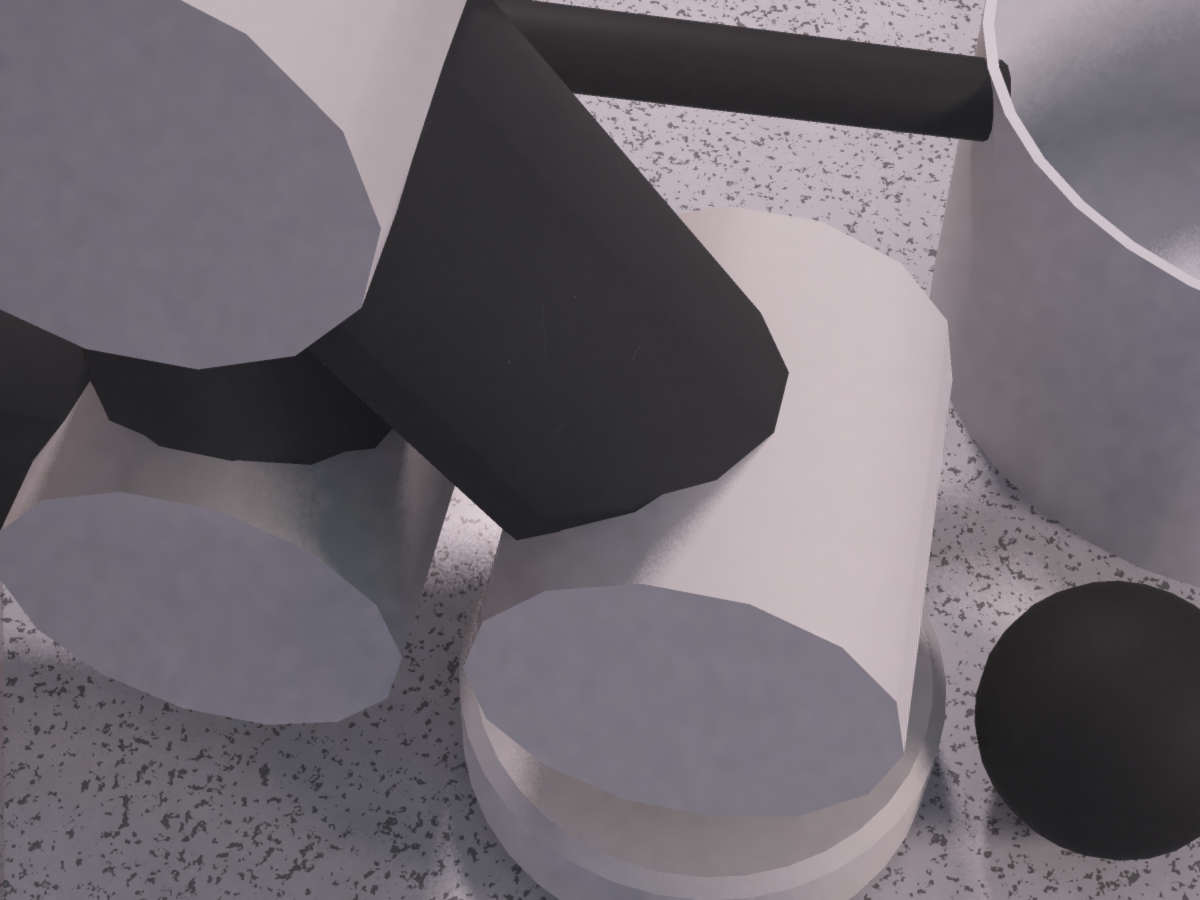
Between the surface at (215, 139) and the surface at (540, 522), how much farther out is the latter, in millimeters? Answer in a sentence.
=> Measured from the camera, the surface at (540, 522) sits behind the surface at (215, 139) by 95mm.
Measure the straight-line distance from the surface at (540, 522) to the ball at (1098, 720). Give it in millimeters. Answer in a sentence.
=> Going straight from the surface at (540, 522) to the ball at (1098, 720) covers 151mm.
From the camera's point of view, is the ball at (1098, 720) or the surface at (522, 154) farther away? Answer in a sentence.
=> Looking at the surface at (522, 154) and the ball at (1098, 720), the one further back is the ball at (1098, 720).
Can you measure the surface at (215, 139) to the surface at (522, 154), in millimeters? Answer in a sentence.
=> The distance of the surface at (215, 139) from the surface at (522, 154) is about 67mm.
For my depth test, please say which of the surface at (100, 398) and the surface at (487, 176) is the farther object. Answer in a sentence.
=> Of the surface at (100, 398) and the surface at (487, 176), the one with the larger depth is the surface at (100, 398).
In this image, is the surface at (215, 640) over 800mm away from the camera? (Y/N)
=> N
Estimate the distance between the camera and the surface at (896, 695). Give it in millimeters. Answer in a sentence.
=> The distance between the camera and the surface at (896, 695) comes out to 401mm.
